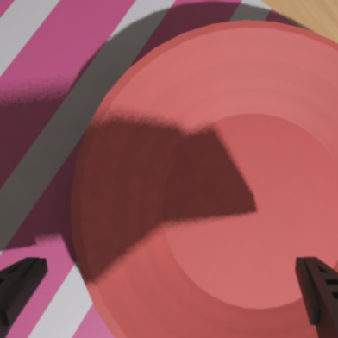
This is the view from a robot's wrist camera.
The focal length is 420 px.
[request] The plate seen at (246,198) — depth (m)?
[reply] 0.164 m.
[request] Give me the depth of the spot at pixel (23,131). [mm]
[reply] 163 mm.
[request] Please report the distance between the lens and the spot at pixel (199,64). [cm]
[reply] 15.8 cm.
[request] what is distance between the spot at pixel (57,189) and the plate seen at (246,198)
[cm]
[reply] 7.2 cm.
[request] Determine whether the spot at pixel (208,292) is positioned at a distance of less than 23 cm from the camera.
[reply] Yes.
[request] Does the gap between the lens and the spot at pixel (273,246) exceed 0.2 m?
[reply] No.
